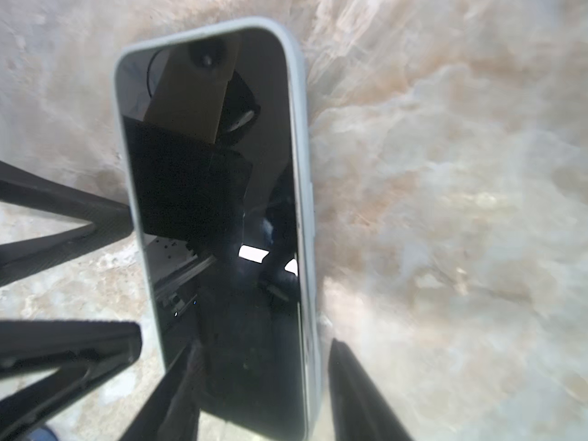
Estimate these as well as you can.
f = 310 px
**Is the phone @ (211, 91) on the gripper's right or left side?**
left

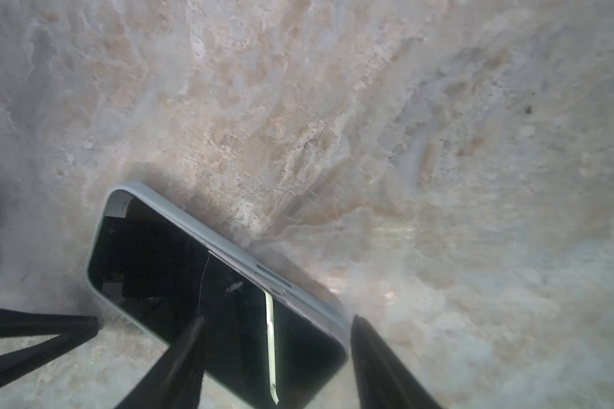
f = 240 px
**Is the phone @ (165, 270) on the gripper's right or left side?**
left

